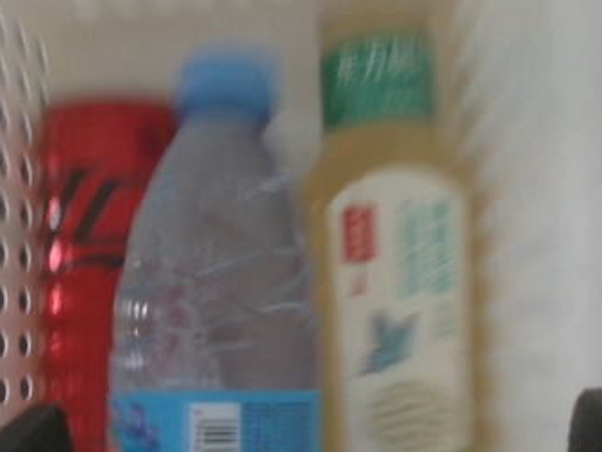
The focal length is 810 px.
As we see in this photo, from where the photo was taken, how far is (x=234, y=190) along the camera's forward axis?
9.34 inches

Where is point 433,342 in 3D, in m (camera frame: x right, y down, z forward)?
(0.040, 0.035, 0.242)

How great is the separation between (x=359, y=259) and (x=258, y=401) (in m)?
0.057

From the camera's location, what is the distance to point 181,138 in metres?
0.247

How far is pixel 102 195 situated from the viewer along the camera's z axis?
0.950 ft

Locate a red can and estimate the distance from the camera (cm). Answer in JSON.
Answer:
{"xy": [90, 322], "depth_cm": 28.7}

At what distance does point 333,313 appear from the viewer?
249 millimetres

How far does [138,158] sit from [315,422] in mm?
118

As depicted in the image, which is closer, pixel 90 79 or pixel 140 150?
pixel 140 150

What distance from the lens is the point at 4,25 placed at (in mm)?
303

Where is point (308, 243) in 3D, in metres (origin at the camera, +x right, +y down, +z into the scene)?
(0.002, 0.006, 0.253)

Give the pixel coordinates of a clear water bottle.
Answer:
(215,322)

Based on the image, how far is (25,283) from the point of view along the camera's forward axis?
30.0 centimetres

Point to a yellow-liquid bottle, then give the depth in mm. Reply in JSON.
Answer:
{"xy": [399, 340], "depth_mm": 242}

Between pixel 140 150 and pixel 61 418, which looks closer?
pixel 61 418

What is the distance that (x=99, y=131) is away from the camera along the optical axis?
0.957 feet

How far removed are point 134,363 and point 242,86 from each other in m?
0.089

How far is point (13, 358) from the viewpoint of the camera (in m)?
0.290

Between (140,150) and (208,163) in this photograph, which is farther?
(140,150)
